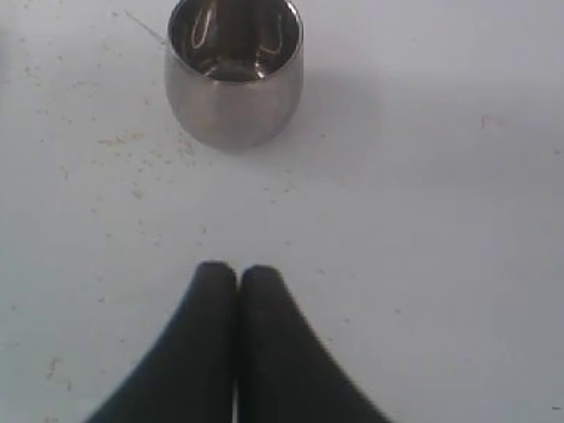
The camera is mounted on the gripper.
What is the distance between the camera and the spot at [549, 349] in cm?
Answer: 37.5 cm
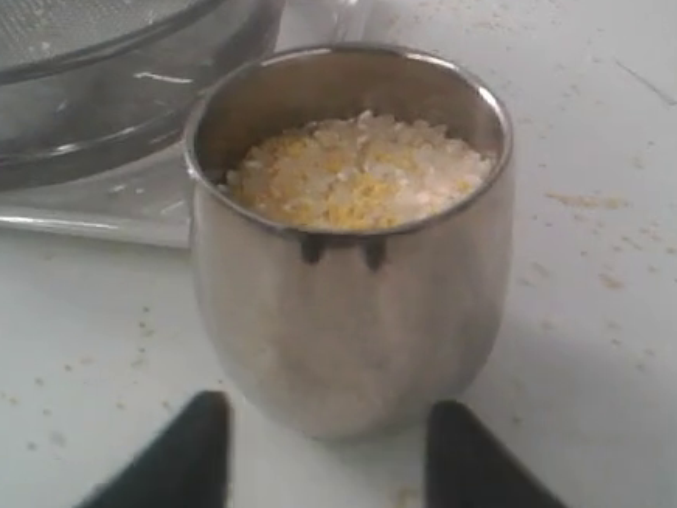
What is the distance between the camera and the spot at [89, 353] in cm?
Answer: 21.9 cm
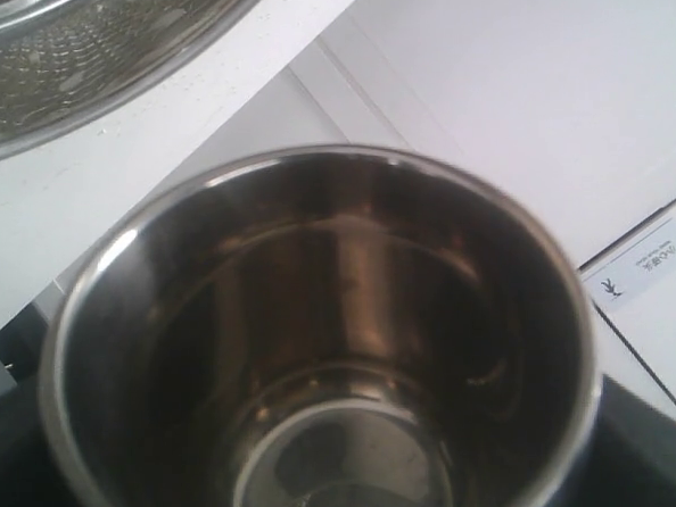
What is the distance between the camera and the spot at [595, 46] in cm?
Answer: 80.7 cm
